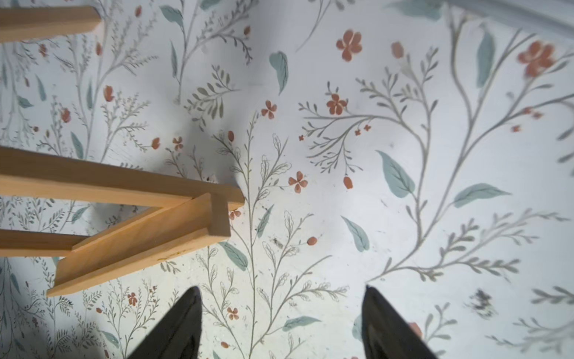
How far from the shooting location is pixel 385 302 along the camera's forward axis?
3.39 inches

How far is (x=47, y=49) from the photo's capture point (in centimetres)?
26.5

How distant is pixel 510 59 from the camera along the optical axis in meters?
0.132

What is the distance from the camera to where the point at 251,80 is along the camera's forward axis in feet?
0.614

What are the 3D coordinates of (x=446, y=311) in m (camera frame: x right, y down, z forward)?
(0.102, 0.078, 0.166)

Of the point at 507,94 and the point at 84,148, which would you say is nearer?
the point at 507,94

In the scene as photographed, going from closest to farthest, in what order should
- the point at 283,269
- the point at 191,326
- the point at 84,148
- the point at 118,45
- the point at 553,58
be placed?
1. the point at 191,326
2. the point at 553,58
3. the point at 283,269
4. the point at 118,45
5. the point at 84,148

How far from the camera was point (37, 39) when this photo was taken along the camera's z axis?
10.53 inches

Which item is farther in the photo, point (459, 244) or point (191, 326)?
point (459, 244)

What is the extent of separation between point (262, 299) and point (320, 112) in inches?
5.94

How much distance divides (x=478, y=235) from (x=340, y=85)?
0.395ft

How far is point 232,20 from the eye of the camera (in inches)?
7.26

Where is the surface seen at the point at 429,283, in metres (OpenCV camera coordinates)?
(0.093, 0.062, 0.167)

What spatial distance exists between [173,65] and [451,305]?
0.268m

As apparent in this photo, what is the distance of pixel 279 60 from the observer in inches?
6.96

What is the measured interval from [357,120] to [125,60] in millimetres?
222

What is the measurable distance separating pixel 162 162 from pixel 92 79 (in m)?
0.118

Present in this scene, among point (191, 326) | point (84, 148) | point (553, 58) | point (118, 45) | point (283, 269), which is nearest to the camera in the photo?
point (191, 326)

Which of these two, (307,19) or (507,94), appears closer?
(507,94)

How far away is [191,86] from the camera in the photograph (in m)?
0.207

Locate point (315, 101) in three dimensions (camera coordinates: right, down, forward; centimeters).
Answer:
(2.0, -5.2, 17.3)

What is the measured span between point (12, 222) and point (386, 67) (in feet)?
1.625

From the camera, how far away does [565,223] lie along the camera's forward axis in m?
0.137
